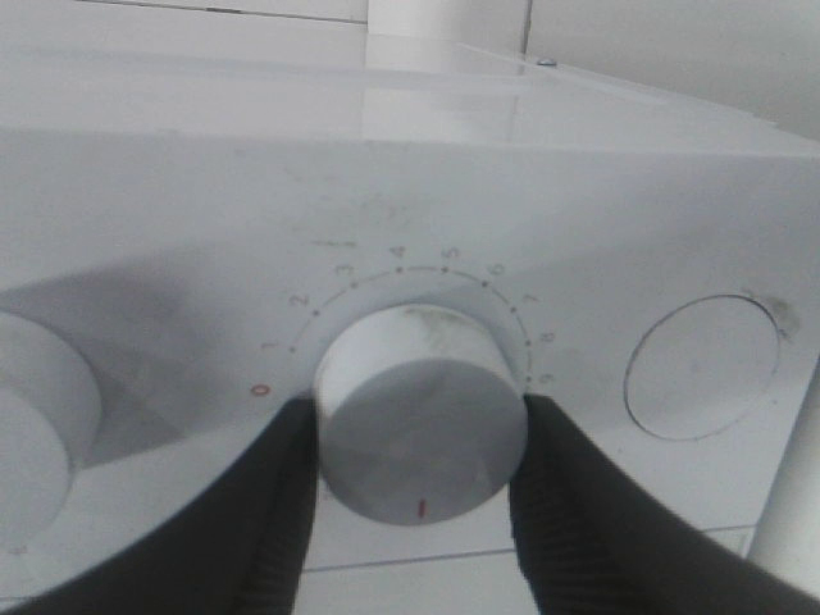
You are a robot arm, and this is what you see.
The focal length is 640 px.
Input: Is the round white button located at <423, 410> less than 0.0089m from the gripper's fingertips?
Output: no
